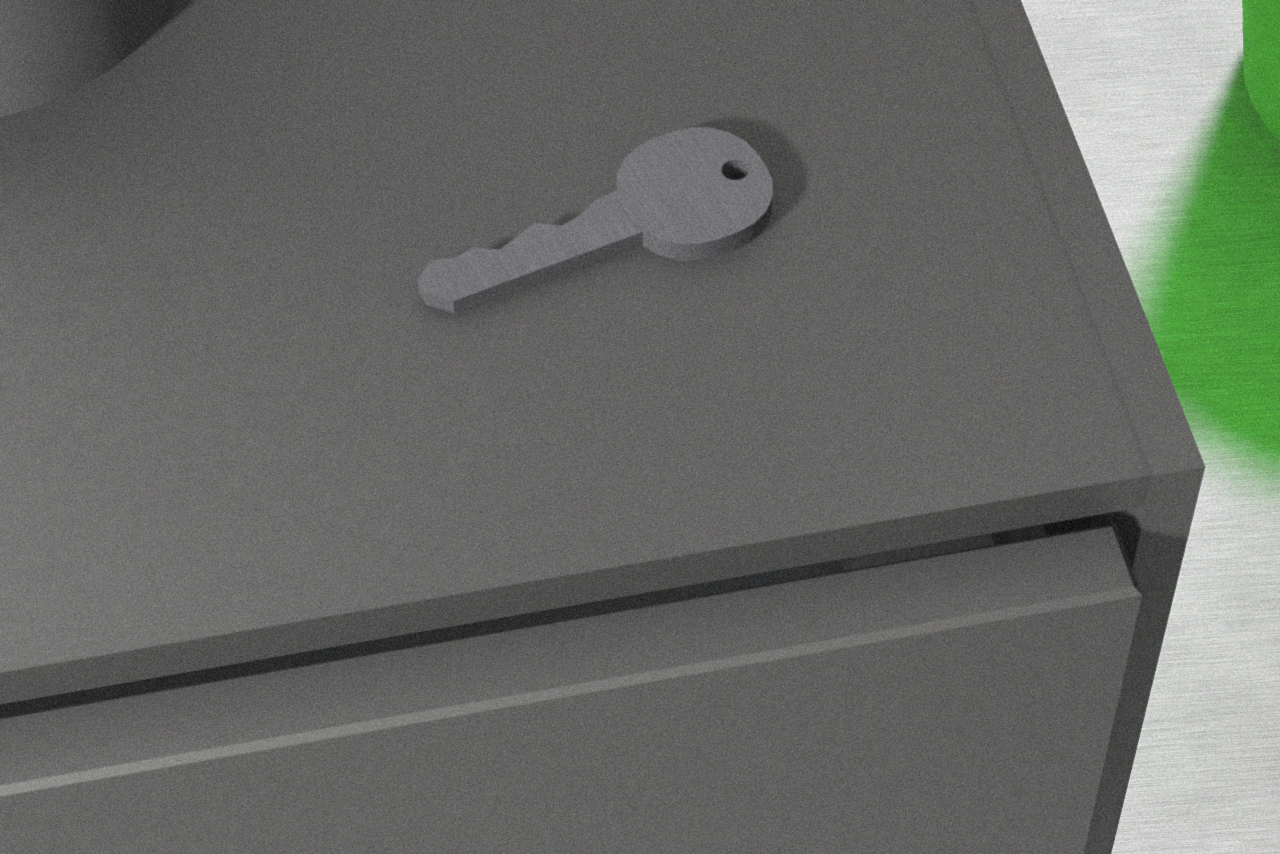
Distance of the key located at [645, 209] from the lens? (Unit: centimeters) It's 39.5 centimeters away.
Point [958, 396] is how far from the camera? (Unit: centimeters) 37.8 centimeters from the camera.
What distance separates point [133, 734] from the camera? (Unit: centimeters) Its depth is about 35.9 centimeters.
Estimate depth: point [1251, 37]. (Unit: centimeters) Around 82.7 centimeters.
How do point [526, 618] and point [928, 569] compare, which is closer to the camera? Point [928, 569] is closer to the camera.
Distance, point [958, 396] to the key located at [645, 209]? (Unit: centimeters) I get 5.3 centimeters.
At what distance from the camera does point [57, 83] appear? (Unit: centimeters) Its depth is about 41.4 centimeters.
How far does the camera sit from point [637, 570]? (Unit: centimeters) Looks like 36.4 centimeters.
